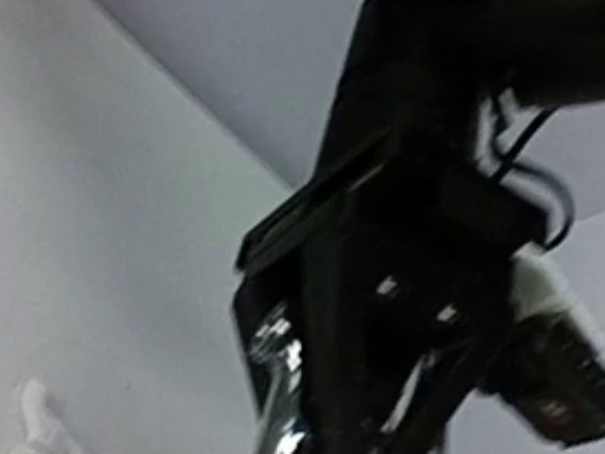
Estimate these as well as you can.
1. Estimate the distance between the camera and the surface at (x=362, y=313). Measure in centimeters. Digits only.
20.1
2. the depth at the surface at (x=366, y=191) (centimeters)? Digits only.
20.8
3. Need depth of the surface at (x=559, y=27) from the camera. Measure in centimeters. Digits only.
24.3
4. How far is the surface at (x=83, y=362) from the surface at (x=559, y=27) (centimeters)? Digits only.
45.6
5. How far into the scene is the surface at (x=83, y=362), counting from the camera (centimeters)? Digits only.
57.6
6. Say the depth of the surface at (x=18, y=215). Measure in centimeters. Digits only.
57.6
